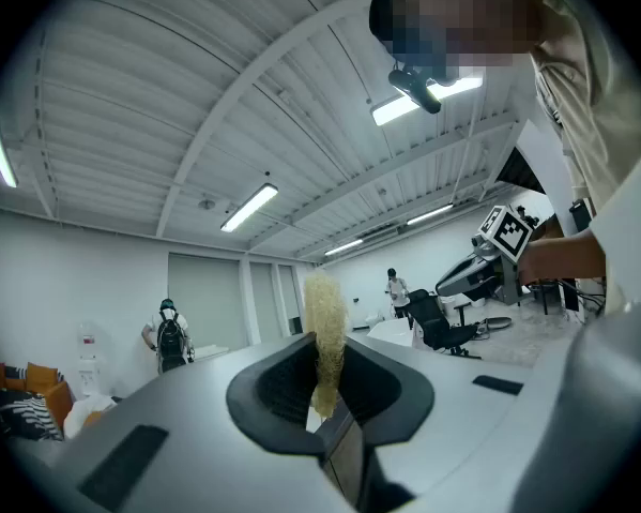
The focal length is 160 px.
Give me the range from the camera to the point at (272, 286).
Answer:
4.31 m.
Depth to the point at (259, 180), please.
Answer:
1.94 m.
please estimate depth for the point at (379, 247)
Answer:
5.01 m.
